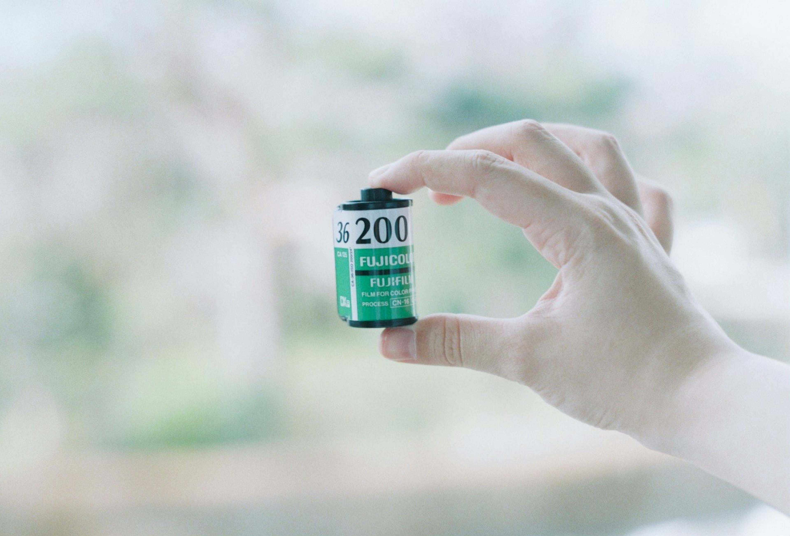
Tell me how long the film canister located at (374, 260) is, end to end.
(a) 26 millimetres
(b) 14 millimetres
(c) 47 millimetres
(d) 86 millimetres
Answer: c
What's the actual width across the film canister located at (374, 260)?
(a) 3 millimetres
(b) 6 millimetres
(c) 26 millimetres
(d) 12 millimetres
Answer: c
